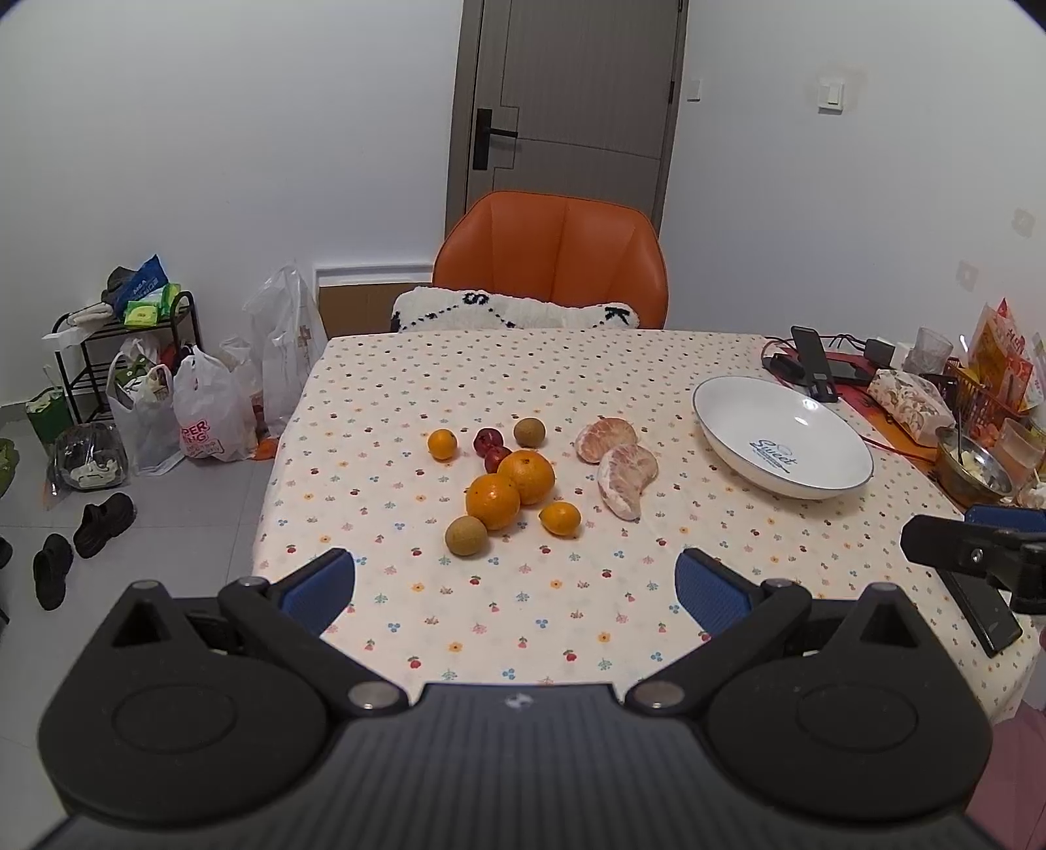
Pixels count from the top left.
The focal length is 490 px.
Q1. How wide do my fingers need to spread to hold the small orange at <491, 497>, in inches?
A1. 1.5 in

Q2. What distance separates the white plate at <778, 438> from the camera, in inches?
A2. 18.8 in

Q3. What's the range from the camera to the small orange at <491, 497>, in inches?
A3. 13.1 in

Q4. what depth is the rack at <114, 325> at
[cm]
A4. 129.9 cm

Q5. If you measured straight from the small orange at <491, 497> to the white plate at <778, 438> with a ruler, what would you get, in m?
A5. 0.339 m

